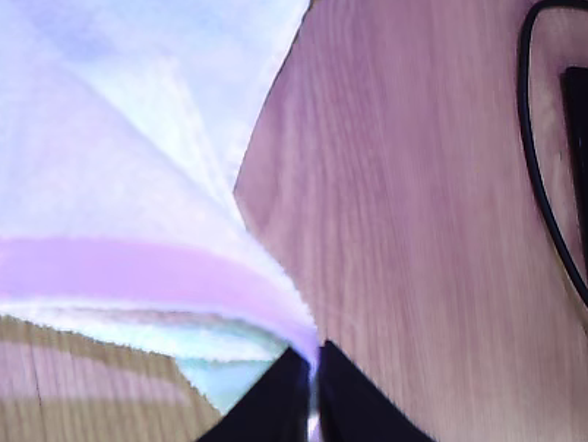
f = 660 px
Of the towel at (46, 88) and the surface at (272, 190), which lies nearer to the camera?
Going with the towel at (46, 88).
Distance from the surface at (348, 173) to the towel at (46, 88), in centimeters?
Close to 10.9 cm.
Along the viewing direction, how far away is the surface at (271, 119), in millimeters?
225 mm from the camera.
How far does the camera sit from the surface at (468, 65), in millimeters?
Roughly 276 mm from the viewpoint.
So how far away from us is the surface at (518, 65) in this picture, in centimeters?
That's 29.2 cm.
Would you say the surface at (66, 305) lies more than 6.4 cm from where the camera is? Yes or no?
yes
